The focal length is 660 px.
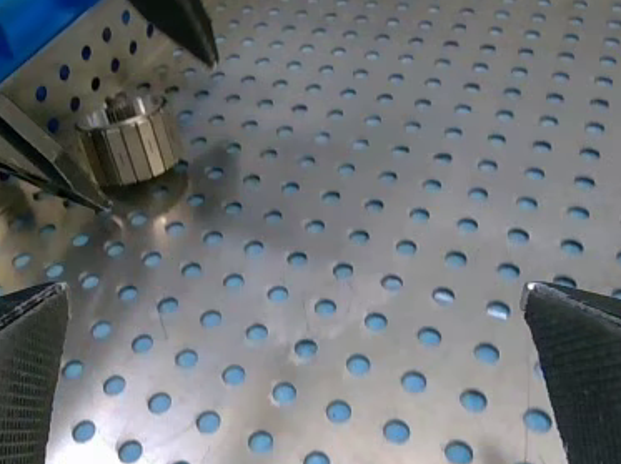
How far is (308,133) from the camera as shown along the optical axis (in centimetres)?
25.1

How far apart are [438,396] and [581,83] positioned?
0.149 m

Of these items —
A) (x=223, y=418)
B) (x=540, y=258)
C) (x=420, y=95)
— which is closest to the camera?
(x=223, y=418)

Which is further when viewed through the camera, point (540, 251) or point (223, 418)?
point (540, 251)

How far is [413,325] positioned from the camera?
18.7cm

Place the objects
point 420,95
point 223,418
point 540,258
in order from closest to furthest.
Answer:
point 223,418
point 540,258
point 420,95

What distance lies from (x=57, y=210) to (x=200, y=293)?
0.229ft

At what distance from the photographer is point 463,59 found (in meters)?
0.280

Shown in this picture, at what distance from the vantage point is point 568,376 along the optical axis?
97 mm

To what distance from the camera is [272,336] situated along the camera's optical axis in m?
0.186

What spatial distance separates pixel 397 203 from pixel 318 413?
0.264 feet

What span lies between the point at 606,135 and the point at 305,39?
0.432ft

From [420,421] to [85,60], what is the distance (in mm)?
189

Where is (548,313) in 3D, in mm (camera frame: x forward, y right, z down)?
(102, 34, 12)

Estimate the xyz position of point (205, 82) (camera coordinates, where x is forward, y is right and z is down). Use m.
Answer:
(0.280, -0.046, -0.065)

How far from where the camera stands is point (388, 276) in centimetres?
20.1

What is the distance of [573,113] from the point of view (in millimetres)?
250

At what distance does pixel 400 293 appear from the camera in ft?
0.641

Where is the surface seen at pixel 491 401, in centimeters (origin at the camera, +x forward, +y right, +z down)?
(17.0, 4.4, 4.2)

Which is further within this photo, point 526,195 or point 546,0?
point 546,0

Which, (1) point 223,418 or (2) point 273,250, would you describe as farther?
(2) point 273,250

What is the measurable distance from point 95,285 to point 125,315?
17mm

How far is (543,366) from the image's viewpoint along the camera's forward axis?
0.342ft
